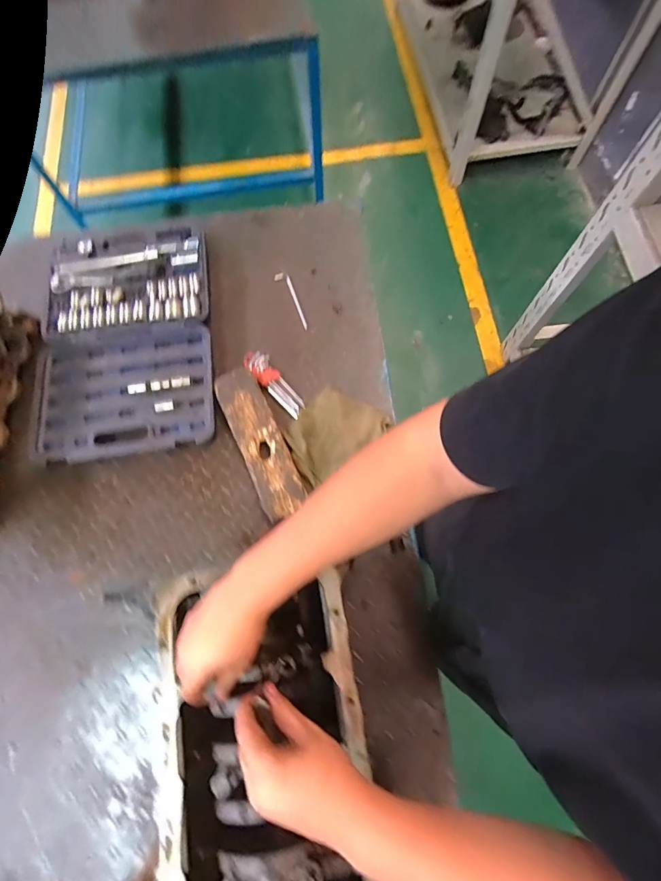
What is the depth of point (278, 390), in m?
0.834
